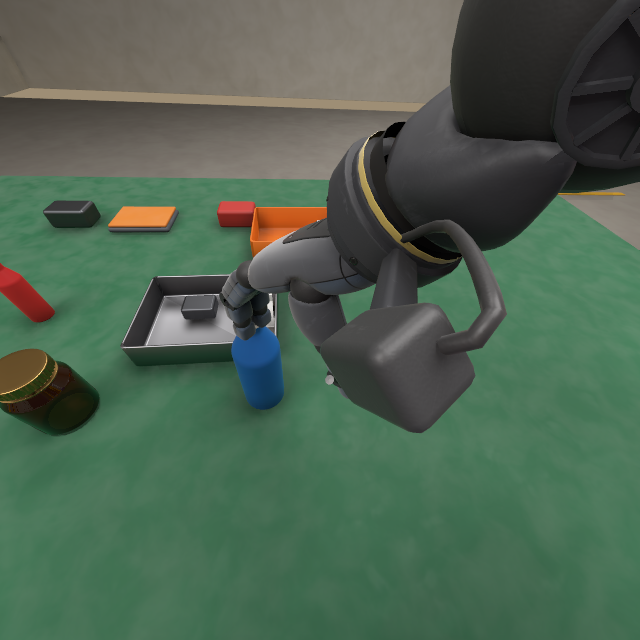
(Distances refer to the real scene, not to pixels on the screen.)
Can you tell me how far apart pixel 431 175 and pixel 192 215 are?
0.798 meters

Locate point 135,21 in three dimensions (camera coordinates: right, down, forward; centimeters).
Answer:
(-317.8, -514.1, 479.3)

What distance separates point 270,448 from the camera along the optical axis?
1.172 ft

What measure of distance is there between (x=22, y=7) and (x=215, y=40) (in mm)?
3037

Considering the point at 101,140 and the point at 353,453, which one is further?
the point at 101,140

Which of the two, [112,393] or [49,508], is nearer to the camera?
[49,508]

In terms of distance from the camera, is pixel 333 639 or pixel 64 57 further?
pixel 64 57

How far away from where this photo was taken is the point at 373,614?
26.3 cm

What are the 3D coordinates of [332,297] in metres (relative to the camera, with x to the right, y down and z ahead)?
(0.007, -0.012, 0.147)

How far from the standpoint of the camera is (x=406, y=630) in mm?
257

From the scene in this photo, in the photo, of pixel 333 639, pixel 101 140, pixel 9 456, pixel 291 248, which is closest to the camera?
pixel 291 248

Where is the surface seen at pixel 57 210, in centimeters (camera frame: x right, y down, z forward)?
(-60.5, -25.2, 64.1)

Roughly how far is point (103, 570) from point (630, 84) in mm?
452

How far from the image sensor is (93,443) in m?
0.352

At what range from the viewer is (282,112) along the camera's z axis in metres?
4.927

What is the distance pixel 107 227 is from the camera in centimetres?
68.3

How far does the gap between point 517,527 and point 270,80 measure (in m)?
7.299

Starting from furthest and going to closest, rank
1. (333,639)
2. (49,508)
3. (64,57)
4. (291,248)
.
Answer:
(64,57) > (49,508) > (333,639) > (291,248)

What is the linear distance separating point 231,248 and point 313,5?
6743 millimetres

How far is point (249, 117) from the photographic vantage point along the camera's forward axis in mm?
4607

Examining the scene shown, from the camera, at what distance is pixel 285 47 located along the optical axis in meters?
5.185

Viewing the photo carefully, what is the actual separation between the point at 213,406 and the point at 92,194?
31.50 inches

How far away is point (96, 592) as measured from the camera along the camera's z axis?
264 mm
